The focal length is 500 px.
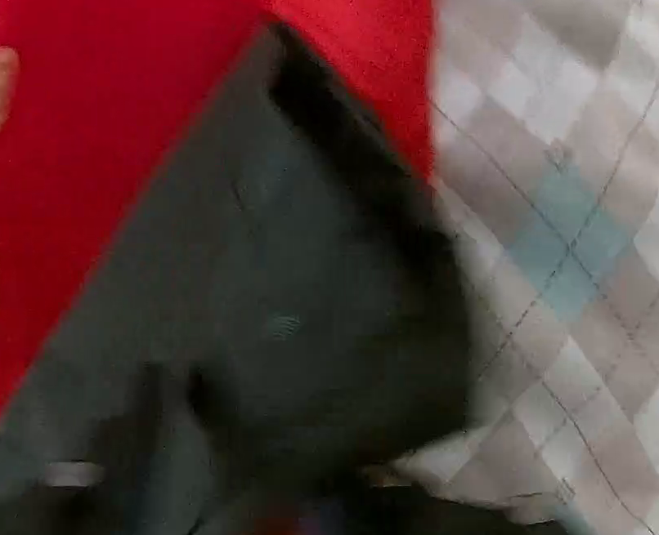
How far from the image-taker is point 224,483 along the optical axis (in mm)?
103

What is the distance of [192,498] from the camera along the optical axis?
0.335ft

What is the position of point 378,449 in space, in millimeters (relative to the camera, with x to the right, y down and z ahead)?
(11, 38, 100)

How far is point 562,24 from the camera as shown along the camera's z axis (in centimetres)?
11.3

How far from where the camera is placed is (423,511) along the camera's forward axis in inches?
3.03

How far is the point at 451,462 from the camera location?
12.8cm

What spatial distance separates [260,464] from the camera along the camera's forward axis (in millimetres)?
103

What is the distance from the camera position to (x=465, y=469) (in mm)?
126

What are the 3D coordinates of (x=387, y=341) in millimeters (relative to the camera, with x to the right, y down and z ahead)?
(12, 15, 101)

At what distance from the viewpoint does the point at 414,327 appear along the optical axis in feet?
0.333

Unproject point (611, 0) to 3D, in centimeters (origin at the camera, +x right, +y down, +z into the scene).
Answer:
(7.9, -6.7, 10.5)

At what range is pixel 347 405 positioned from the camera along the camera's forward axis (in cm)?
10.1
